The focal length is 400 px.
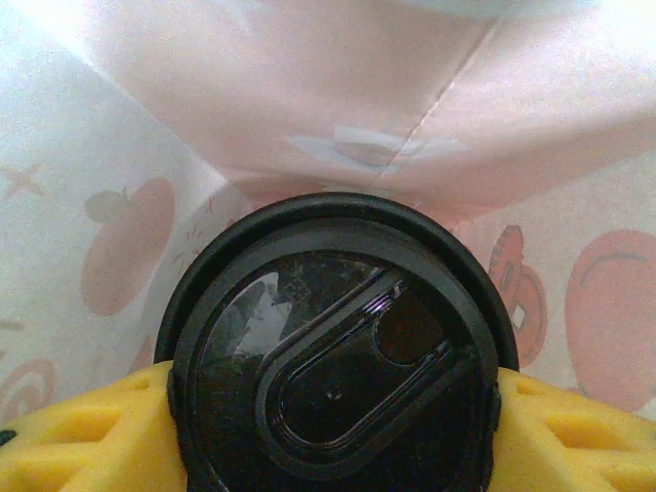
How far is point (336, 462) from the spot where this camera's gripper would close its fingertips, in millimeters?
17

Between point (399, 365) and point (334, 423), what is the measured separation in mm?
18

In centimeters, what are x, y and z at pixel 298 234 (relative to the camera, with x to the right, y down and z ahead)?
(-0.6, -0.2, 8.3)

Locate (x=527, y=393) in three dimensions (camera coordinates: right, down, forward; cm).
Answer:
(4.0, 2.9, 7.8)

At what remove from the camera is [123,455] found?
6.3cm

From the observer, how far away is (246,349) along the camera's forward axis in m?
0.082

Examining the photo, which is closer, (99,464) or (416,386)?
(99,464)

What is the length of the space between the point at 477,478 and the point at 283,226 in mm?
67

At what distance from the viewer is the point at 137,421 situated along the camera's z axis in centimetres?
6.8

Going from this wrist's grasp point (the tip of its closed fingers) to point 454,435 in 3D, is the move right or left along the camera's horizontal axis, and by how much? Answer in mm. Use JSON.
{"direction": "right", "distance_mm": 25}

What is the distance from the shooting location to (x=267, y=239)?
0.087m

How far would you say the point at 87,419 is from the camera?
0.070m

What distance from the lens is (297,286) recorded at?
0.276 feet

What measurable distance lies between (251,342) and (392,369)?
0.099ft

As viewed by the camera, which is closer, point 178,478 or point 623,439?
point 623,439

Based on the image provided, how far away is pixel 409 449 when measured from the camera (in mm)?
81

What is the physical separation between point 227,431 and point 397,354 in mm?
38

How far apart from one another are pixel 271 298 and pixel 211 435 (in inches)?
1.17

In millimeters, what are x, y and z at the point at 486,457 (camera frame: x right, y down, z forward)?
(32, 43, 81)

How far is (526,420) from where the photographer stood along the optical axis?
6.9cm

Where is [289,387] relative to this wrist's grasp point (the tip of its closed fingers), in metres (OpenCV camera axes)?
(-0.009, -0.005, -0.011)

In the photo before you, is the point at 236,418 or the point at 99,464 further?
the point at 236,418

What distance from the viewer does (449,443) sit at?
0.081 metres
